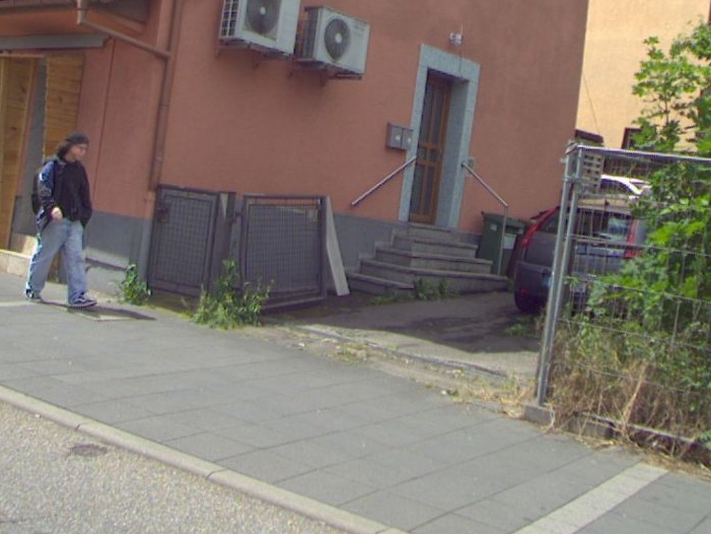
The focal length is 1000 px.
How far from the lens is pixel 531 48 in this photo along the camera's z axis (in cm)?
1566

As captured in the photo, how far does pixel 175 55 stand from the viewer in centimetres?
1041

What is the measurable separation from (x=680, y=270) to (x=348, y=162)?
6.26 m

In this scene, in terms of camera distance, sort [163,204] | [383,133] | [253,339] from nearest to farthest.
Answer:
[253,339] < [163,204] < [383,133]

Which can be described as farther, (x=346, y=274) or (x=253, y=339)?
(x=346, y=274)

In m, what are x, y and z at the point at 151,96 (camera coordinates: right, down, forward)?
(-2.16, -1.73, 10.42)

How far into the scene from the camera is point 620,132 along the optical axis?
1348 inches

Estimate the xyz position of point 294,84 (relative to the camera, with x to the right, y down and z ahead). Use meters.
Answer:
(-0.74, -2.11, 11.90)

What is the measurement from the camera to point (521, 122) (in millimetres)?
15668

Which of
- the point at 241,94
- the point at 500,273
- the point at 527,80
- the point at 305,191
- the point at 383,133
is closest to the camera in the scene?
the point at 241,94

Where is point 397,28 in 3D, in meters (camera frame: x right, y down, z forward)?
(0.55, -3.05, 13.19)

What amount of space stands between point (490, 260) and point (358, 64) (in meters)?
4.22

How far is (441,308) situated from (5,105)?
577cm

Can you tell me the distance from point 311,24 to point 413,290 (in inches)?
135

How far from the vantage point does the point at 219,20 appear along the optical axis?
35.7 ft

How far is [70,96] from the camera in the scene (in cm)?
1116

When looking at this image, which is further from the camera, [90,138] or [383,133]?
[383,133]

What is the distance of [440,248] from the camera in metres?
13.9

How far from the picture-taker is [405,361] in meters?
8.99

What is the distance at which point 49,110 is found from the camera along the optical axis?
1100 centimetres

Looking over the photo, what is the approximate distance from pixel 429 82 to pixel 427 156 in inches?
40.9

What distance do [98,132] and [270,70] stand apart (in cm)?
212
